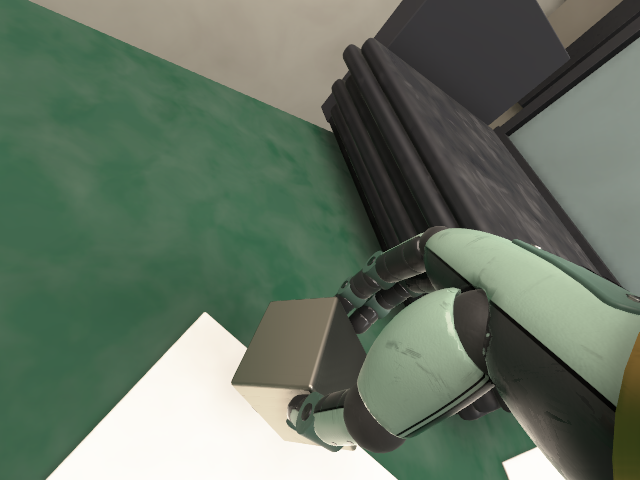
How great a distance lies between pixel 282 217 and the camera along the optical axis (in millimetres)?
350

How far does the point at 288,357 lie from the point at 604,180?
4.472 ft

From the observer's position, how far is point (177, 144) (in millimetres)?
314

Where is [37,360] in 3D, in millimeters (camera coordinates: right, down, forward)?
(-148, 63, 172)

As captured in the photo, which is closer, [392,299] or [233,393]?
[392,299]

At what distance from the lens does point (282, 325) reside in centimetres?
15.7

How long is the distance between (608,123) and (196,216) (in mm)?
1388

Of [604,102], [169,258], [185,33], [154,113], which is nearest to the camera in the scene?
[169,258]

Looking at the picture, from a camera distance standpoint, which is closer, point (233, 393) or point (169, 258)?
point (233, 393)

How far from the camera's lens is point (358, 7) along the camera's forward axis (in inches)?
60.85

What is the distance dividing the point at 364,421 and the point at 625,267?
1327mm

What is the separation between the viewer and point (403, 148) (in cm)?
35.4

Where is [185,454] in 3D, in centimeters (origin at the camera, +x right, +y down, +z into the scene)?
(-7.6, 12.2, 18.6)

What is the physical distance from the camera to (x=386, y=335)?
0.083 meters

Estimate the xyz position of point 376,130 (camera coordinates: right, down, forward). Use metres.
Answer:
(0.071, -0.138, 0.411)

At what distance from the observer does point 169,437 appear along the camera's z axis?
185 millimetres

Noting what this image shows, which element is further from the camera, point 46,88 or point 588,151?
point 588,151

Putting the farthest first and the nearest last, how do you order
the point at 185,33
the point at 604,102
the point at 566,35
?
1. the point at 566,35
2. the point at 185,33
3. the point at 604,102

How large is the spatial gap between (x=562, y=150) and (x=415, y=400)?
1.443 m

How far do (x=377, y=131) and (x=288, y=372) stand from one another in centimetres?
34.6

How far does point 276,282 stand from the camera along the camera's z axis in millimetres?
297

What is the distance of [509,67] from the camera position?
55.1 cm

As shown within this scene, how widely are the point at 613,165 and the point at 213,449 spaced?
4.573 ft
